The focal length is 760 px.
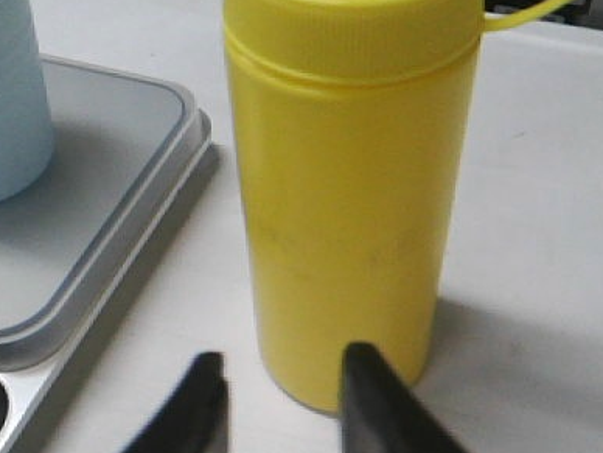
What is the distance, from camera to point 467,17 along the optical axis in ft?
0.535

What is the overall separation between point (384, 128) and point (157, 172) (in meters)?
0.154

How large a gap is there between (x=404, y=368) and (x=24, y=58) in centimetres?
16.6

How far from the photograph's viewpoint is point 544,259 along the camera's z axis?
0.314 m

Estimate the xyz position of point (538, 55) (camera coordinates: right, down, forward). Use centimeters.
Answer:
(12.6, -9.1, 40.8)

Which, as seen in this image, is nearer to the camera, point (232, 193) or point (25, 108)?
point (25, 108)

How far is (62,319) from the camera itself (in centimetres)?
26.4

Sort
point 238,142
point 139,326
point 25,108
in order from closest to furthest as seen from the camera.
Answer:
point 238,142 → point 25,108 → point 139,326

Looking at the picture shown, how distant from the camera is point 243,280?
30.8 cm

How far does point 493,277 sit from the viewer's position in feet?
1.011

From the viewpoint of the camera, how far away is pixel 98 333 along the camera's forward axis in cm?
29.0

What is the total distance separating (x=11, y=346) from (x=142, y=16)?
0.264 metres

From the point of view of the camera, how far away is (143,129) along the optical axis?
12.56 inches

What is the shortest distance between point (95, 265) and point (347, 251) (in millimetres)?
116

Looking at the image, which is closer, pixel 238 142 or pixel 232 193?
pixel 238 142

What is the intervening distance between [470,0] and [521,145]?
0.210 metres

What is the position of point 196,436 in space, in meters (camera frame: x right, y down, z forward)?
(-0.013, 0.026, 0.096)

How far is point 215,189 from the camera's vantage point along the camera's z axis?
13.58 inches

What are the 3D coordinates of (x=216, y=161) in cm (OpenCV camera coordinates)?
(-4.0, -3.1, 35.9)

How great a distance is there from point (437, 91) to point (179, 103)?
0.184m

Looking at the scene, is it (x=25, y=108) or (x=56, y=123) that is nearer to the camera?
(x=25, y=108)

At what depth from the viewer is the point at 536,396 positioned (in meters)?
0.272

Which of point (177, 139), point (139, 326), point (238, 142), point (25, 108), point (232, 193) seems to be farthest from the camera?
point (232, 193)
